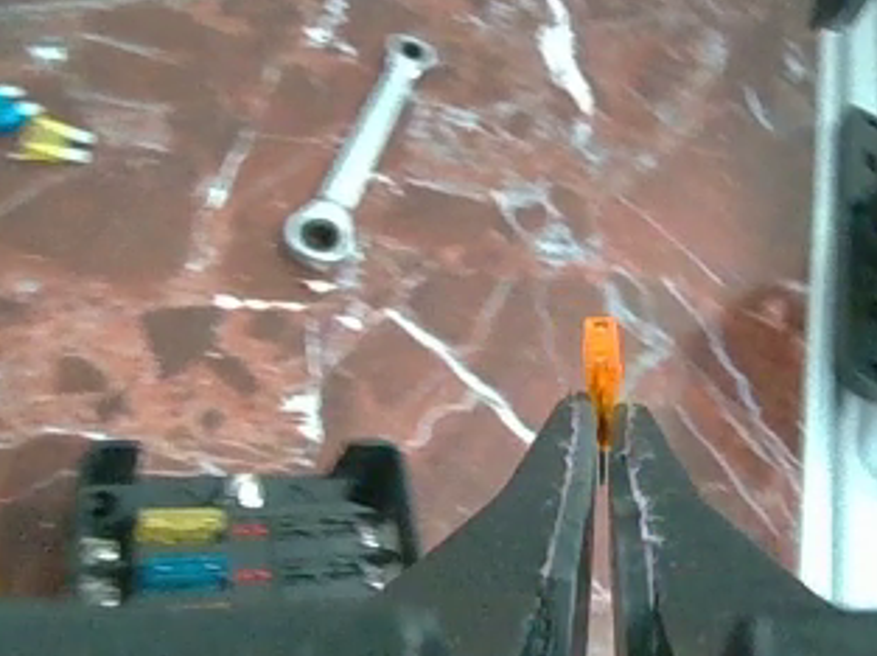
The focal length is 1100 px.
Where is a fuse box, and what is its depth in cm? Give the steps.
Pixel: (239, 522)
Opposite edges: (77, 524), (416, 524)
Span in the image = 416 − 77 = 339 px
True span ≈ 8.5 cm
Depth = focal length × true span / span in the image = 1100 × 8.5 / 339 = 27.6 cm
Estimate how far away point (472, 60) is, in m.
0.482
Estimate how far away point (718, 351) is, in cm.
43.4
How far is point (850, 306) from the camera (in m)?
0.471
